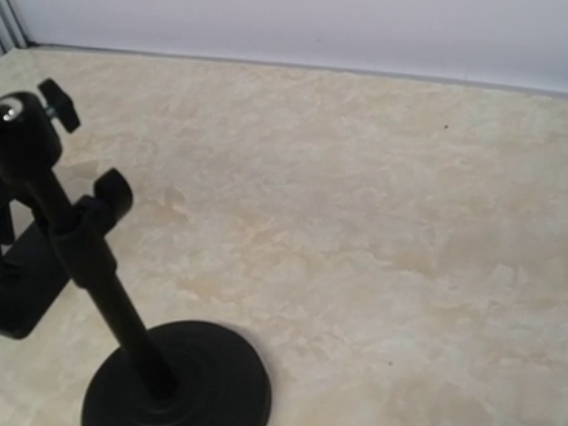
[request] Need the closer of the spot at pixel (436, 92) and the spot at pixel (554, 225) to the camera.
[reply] The spot at pixel (554, 225).
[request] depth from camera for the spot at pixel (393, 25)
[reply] Roughly 59.3 cm.
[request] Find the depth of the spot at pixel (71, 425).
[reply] Roughly 37.8 cm.
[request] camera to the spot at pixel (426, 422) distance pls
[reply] Roughly 33.4 cm.
